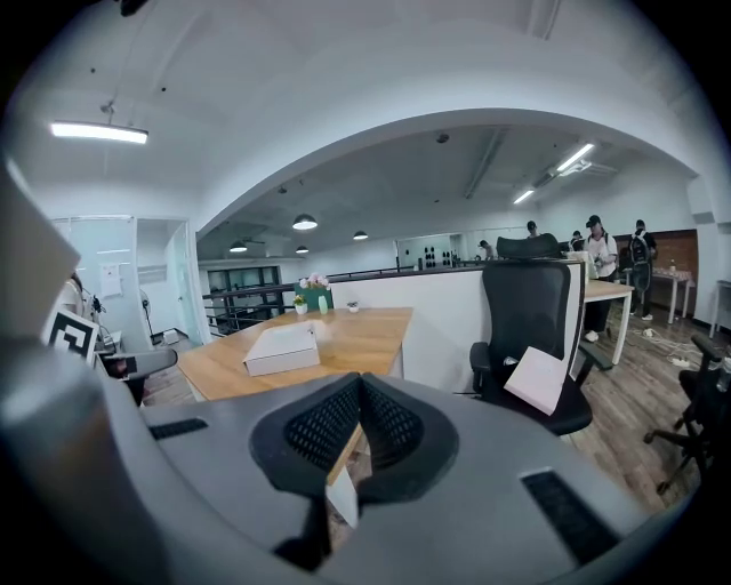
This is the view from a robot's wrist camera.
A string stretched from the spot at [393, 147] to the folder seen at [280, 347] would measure 13 feet.
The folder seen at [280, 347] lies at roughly 2 feet from the camera.
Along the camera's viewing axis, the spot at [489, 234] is 16 feet out.
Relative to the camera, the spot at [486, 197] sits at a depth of 15 feet.
